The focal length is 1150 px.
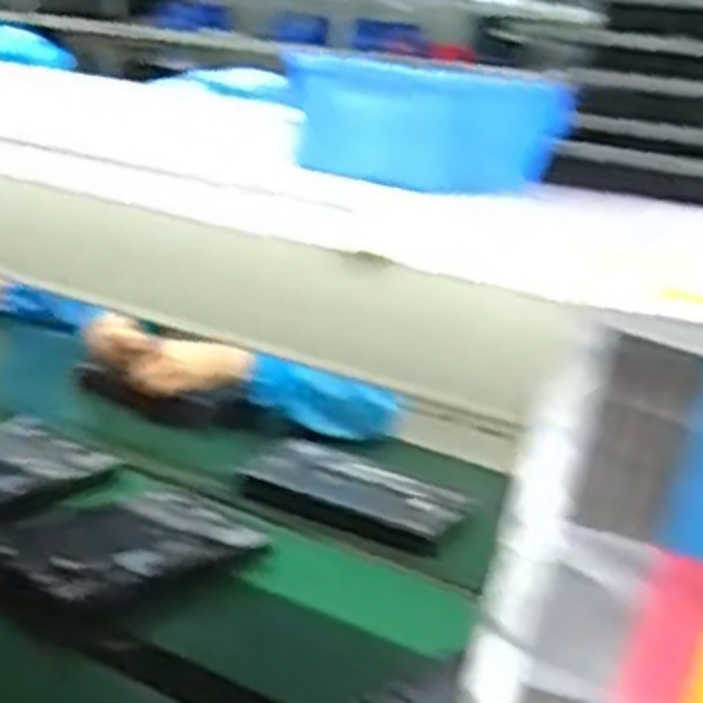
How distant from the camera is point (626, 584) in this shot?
398mm

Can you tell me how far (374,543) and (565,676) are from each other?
1000 mm

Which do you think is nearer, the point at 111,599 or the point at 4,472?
the point at 111,599

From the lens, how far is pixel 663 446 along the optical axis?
38.1 cm

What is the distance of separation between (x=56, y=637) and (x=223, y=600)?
18.4 centimetres

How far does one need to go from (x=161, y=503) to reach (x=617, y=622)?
99.8 centimetres

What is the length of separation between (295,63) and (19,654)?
1.992 feet

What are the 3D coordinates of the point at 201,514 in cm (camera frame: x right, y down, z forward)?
(-17.7, 19.2, 134.3)

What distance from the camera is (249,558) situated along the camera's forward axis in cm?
125.2

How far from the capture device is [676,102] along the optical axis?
0.765 meters

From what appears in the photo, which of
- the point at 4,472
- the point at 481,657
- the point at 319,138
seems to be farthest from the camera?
the point at 4,472

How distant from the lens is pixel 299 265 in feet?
1.465

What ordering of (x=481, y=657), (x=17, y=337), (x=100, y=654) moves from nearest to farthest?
(x=481, y=657) < (x=100, y=654) < (x=17, y=337)

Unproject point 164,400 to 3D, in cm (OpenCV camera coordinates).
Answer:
(-28.3, 7.4, 172.2)

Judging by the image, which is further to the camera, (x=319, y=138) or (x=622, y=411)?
(x=319, y=138)

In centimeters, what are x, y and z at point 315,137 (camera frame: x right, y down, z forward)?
(-2.3, -13.5, 72.4)

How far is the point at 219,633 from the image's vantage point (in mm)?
1092

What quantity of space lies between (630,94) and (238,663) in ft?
2.017

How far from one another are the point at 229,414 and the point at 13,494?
0.475 meters

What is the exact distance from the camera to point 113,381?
1734mm

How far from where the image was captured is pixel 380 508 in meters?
1.480

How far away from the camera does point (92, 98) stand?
1435 millimetres

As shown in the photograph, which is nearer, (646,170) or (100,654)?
(646,170)
